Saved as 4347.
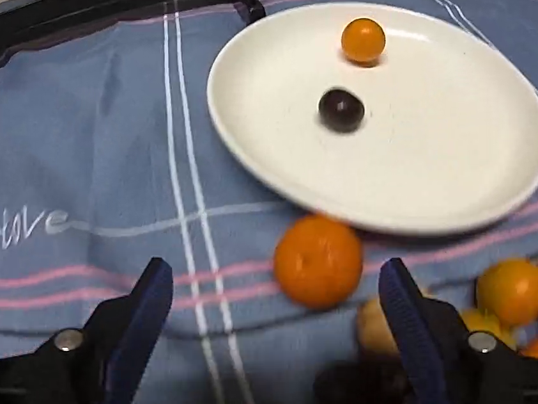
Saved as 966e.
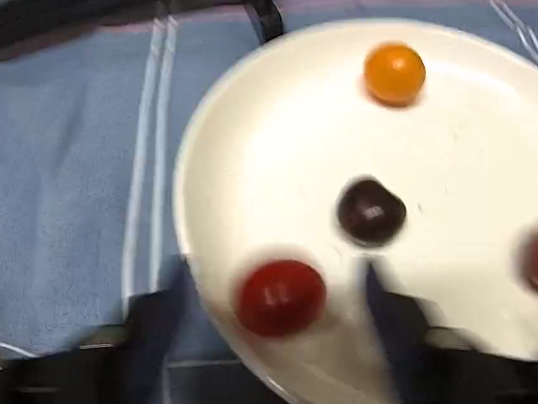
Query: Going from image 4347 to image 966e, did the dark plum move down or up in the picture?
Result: Down.
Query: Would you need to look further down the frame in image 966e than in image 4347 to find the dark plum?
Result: Yes.
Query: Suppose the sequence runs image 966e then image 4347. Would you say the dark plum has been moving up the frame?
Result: Yes.
